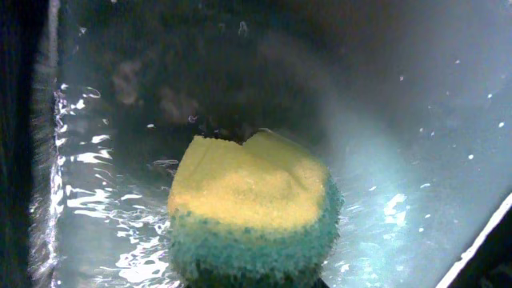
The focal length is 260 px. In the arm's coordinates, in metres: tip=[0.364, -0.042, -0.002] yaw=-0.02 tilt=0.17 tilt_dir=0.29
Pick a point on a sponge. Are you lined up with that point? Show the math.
Sponge: pixel (254, 204)
Going straight down, the gripper lands at: (254, 232)
Gap right in the image ≈ -0.004 m
Gap up in the image ≈ 0.029 m
Image right, in the arm's axes = (cos(yaw), sin(yaw)) = (cos(-0.02), sin(-0.02)) = (1.000, -0.020)
Image up, in the arm's axes = (-sin(yaw), cos(yaw)) = (0.020, 1.000)
Move = gap right × image right + gap up × image up = -0.004 × (1.000, -0.020) + 0.029 × (0.020, 1.000) = (-0.003, 0.029) m
New position = tip + move = (0.364, -0.042) + (-0.003, 0.029) = (0.361, -0.013) m
Length of the move = √((-0.003)² + 0.029²) = 0.029 m
Lined up (within 0.02 m)? 0.029 ≥ 0.02, so no
